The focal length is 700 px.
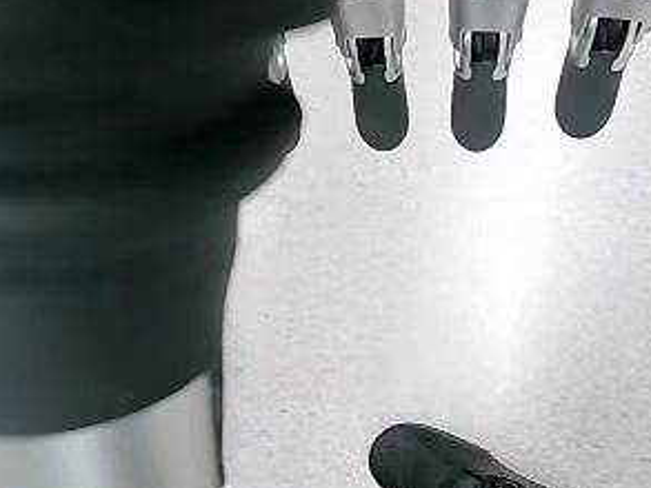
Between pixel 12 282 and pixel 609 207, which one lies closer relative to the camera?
pixel 12 282

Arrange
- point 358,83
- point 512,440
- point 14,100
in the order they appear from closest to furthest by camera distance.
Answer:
point 14,100 < point 358,83 < point 512,440

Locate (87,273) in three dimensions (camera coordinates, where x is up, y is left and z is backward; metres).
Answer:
(-0.003, 0.020, -0.063)

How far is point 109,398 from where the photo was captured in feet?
0.233

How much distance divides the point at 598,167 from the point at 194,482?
56.2 centimetres

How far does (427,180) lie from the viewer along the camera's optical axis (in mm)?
617

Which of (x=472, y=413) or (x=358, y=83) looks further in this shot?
(x=472, y=413)

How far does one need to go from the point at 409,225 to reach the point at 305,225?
3.79 inches

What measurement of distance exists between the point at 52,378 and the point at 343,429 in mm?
559

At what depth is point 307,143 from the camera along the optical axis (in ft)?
2.144

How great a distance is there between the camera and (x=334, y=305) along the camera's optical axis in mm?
623

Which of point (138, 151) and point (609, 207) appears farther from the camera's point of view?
point (609, 207)

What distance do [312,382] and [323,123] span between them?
23.6cm

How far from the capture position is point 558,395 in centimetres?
55.9

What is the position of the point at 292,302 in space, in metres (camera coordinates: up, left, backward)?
(-0.054, 0.030, -0.635)

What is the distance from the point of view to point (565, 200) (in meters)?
0.582

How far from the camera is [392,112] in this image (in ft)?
0.631

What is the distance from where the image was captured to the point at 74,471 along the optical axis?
0.074m

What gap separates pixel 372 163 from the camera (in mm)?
633

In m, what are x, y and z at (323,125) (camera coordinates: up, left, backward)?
(0.107, 0.001, -0.652)

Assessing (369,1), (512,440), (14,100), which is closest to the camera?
(14,100)

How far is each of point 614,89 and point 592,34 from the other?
2.3 centimetres

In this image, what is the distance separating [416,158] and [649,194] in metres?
0.198
